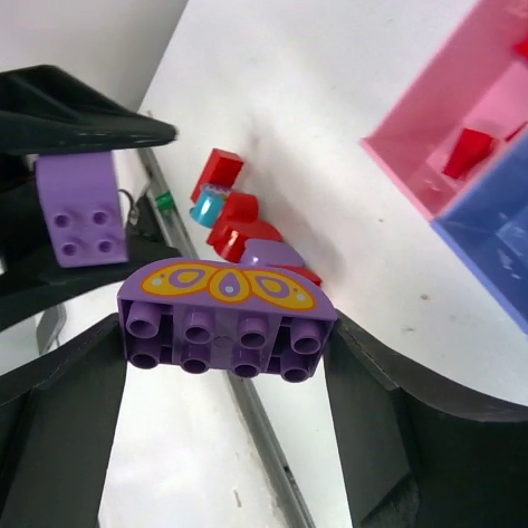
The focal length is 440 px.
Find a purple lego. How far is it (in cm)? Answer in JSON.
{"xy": [77, 186], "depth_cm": 18.9}
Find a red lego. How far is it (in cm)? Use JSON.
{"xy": [223, 165], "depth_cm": 45.5}
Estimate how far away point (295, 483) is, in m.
0.408
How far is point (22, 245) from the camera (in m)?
0.236
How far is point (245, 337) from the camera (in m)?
0.129
